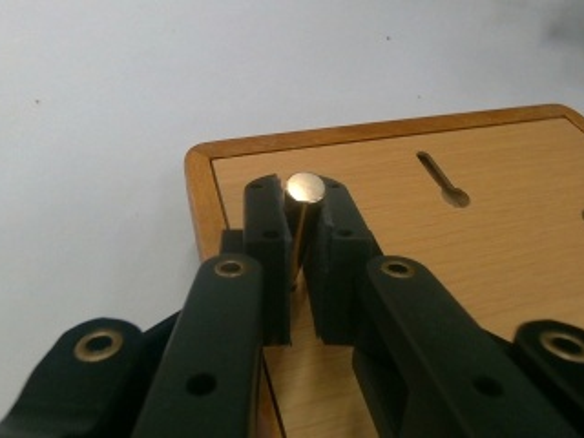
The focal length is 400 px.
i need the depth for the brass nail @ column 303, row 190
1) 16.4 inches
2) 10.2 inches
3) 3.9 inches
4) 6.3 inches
3
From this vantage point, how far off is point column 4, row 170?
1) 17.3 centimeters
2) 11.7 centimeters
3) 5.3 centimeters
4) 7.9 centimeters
1
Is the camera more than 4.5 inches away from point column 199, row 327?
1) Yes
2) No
2
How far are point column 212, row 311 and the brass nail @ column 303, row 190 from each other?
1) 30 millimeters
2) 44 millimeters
2
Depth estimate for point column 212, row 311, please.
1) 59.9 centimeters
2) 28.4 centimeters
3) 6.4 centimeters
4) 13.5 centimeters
3
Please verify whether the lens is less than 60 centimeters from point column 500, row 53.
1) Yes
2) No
1
